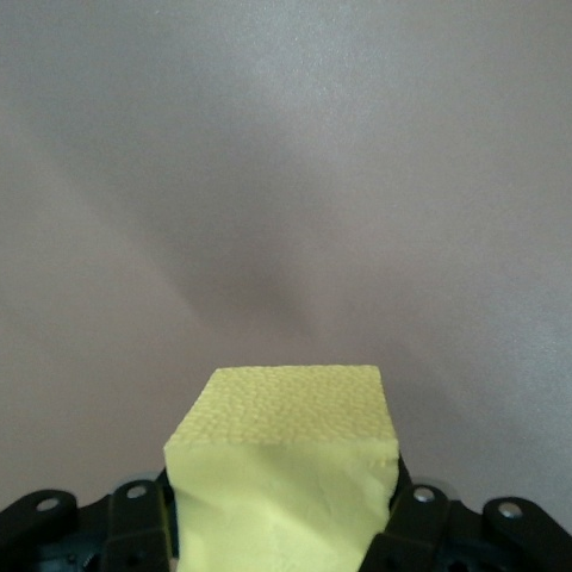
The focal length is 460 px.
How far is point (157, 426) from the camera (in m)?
0.316
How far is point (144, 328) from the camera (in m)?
0.300
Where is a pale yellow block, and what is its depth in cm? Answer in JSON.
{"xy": [283, 453], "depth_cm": 11.4}
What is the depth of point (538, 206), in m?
0.250
